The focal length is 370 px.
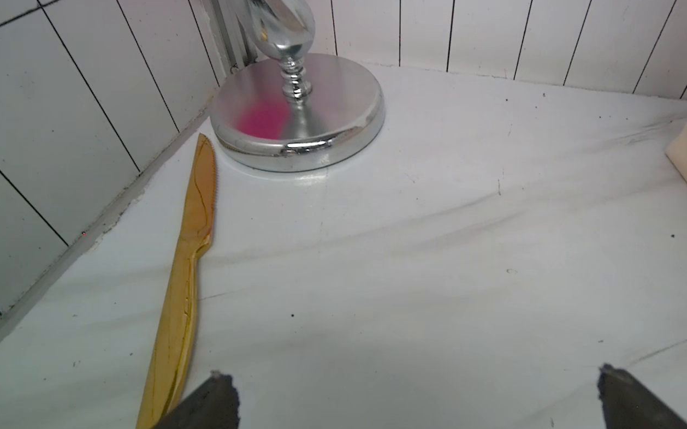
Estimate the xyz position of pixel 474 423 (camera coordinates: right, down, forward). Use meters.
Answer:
(0.061, 0.089, 0.169)

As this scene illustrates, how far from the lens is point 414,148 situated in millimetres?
290

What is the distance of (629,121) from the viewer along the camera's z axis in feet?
0.955

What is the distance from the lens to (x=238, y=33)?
405mm

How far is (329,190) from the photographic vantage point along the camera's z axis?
269mm

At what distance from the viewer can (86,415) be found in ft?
0.640

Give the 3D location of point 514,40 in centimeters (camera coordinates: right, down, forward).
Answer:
(17.9, -17.1, 34.6)

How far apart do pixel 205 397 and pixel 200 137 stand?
0.851ft

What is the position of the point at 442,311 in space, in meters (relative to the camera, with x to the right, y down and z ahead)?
(0.057, 0.050, 0.204)

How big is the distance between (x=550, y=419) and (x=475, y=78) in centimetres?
28.9

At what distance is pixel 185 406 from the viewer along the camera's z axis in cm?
9.4

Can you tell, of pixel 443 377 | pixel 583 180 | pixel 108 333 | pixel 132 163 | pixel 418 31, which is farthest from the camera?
pixel 418 31

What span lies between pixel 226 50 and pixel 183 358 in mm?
325

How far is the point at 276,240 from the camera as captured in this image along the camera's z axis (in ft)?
0.807

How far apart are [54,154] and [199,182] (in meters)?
0.101

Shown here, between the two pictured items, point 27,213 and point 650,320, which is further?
point 27,213

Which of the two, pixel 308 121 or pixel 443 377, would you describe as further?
pixel 308 121

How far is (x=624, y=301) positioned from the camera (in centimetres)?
19.4

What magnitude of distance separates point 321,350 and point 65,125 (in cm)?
24.8

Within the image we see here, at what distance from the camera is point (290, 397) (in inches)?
7.33

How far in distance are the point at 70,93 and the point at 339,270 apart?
238mm

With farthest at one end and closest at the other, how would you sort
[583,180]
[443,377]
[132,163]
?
[132,163], [583,180], [443,377]

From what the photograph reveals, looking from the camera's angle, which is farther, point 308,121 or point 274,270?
point 308,121
